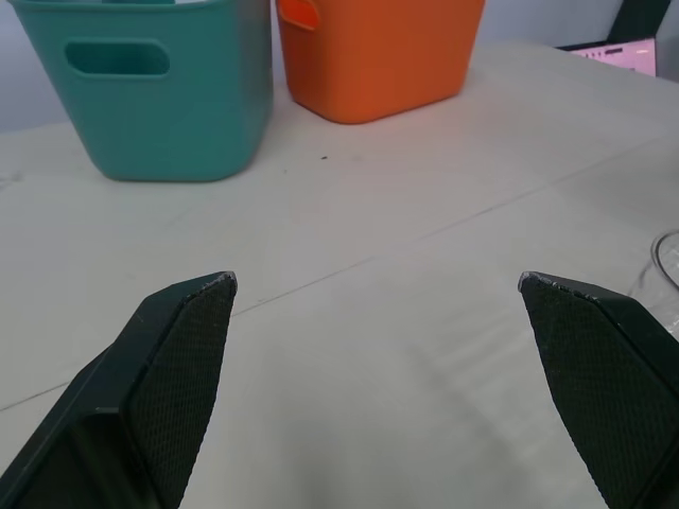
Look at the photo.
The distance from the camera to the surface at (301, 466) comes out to 7.1 inches.
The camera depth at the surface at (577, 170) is 15.9 inches.
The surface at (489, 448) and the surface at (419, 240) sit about 6.2 inches from each other.
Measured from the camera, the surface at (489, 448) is 7.7 inches away.
